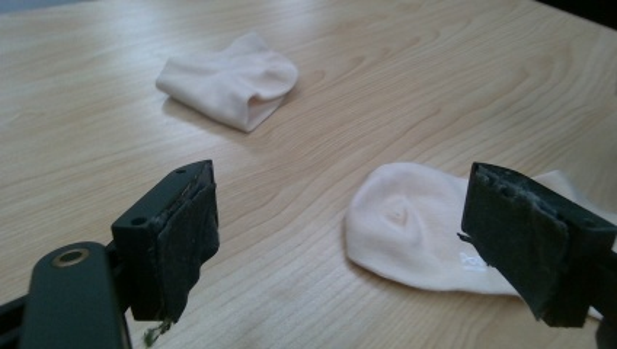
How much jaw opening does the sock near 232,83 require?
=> The sock near 232,83 is approximately 7.7cm in width.
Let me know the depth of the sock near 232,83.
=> The distance between the lens and the sock near 232,83 is 22.6cm.
